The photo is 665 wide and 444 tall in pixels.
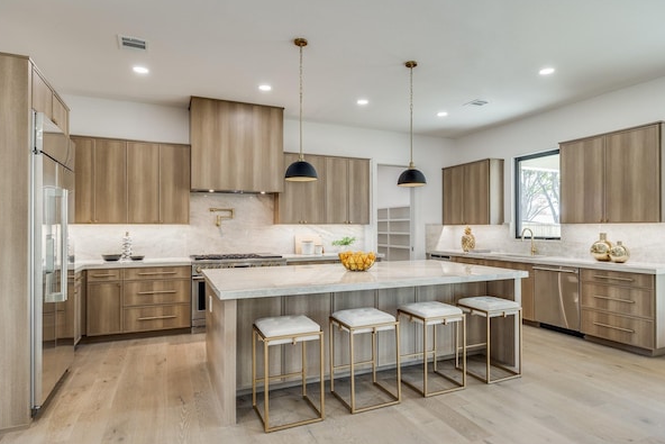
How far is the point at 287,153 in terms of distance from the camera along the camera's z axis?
5737 mm

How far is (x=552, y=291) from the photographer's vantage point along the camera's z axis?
16.0 feet

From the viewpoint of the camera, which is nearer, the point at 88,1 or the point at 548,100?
the point at 88,1

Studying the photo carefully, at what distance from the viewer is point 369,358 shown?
3.47 metres

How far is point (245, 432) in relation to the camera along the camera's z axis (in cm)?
255

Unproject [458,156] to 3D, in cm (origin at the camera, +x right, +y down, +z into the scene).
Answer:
(231, -119, 731)

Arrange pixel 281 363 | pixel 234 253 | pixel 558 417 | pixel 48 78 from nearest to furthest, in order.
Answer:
pixel 558 417 → pixel 281 363 → pixel 48 78 → pixel 234 253

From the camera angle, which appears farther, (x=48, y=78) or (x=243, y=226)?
(x=243, y=226)

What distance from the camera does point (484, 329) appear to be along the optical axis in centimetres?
393

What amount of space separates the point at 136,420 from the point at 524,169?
5833mm

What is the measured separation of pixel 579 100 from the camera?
16.6ft

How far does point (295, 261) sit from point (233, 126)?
1956 mm

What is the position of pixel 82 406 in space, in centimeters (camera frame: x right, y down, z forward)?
(-180, 133, 294)

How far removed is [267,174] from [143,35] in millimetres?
2322

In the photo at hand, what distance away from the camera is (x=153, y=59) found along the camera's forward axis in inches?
155

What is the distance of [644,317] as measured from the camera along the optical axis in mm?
3930

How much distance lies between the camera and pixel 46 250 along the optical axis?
279 centimetres

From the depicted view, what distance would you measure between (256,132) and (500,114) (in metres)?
3.44

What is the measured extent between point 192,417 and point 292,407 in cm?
68

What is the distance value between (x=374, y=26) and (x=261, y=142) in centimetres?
256

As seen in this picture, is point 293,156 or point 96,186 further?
point 293,156

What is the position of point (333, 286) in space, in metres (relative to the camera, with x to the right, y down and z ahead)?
(0.01, 0.44, 2.78)

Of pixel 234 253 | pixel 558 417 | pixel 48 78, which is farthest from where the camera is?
pixel 234 253
